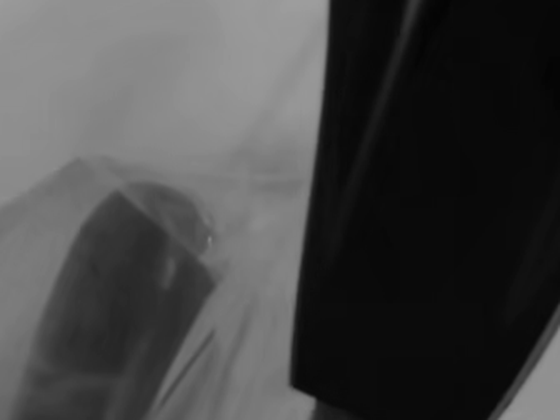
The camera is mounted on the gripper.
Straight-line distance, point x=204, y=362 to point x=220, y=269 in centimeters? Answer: 3.0 cm.
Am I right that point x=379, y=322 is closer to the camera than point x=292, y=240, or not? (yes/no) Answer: Yes.
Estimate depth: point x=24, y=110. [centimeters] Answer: 38.6 cm.
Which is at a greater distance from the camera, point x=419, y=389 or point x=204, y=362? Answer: Point x=204, y=362.
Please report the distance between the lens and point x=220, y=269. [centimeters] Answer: 30.7 cm.
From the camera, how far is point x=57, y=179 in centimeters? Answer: 36.4 cm.
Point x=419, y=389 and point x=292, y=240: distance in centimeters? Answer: 20.7 cm.
